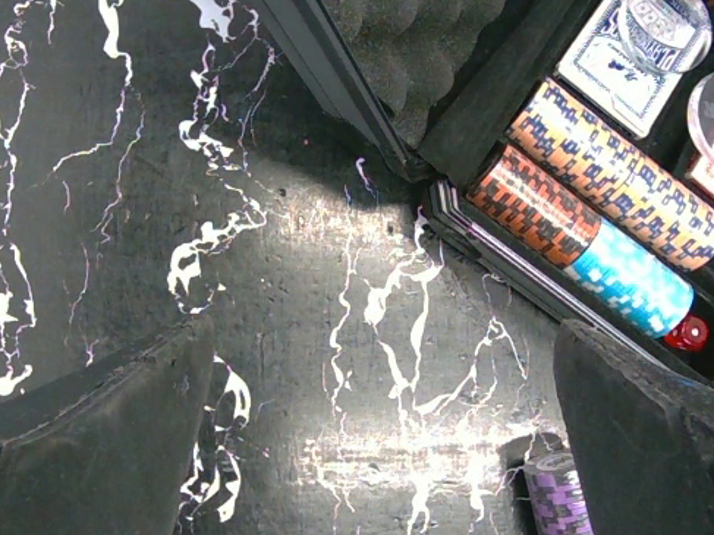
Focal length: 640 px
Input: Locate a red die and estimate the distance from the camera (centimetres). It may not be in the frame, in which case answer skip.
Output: column 689, row 331, 36.6cm
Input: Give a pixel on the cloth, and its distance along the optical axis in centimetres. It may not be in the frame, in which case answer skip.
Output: skip
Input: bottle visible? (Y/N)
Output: N
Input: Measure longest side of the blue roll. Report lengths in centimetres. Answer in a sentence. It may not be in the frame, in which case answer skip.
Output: End to end, the blue roll spans about 6.6cm.
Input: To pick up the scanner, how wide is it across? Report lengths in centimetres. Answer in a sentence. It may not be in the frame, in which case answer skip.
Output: skip
